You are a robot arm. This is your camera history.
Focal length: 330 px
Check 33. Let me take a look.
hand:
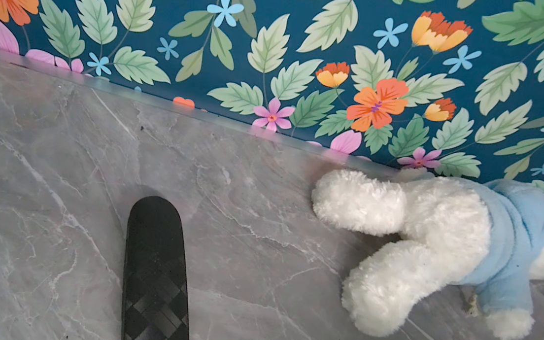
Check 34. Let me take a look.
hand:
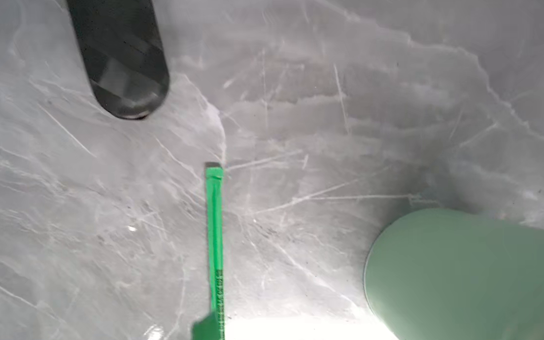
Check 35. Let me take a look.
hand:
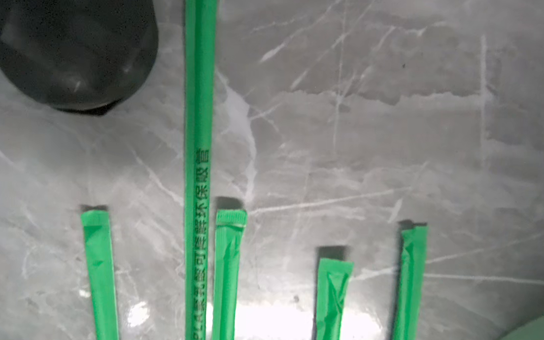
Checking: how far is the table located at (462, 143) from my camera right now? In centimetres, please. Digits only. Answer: 16.0
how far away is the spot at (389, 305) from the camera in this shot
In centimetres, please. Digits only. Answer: 16.8
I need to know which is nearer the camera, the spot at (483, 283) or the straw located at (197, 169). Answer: straw located at (197, 169)
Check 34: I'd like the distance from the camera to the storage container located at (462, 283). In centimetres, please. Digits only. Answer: 18.7
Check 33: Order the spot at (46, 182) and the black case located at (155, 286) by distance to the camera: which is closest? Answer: black case located at (155, 286)
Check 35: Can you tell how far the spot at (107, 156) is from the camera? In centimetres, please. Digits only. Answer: 14.0
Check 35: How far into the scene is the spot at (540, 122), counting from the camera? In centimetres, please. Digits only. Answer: 16.2
